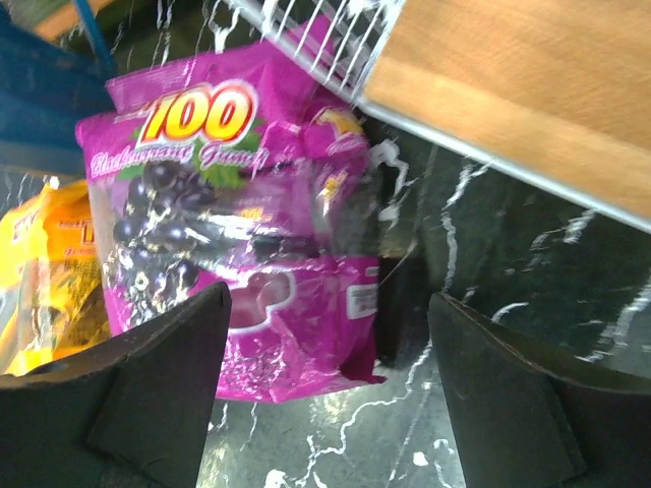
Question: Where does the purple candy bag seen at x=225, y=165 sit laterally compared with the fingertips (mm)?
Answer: left 41 mm

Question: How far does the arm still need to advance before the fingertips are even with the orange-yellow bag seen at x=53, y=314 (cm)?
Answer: about 2.9 cm

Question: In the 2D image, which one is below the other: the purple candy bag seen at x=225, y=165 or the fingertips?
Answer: the fingertips

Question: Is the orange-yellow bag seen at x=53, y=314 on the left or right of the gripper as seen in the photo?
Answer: left

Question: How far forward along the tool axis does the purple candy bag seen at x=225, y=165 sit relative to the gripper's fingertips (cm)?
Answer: about 5.1 cm

